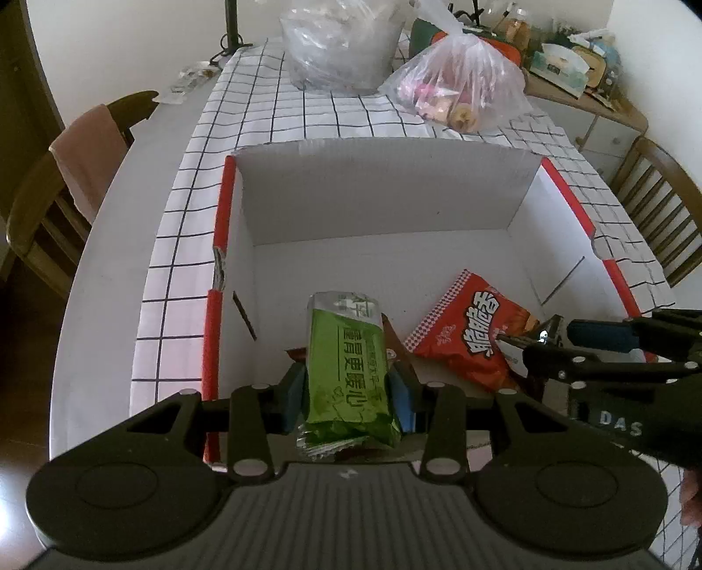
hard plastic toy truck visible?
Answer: no
closer to camera: the spot at pixel x=148, y=296 or the checked cloth at pixel x=307, y=118?
Answer: the spot at pixel x=148, y=296
From the camera, how far is the spot at pixel x=513, y=286, in centimetres?
Answer: approximately 30.1 centimeters
Locate the green snack pack with one point.
Answer: x=345, y=372
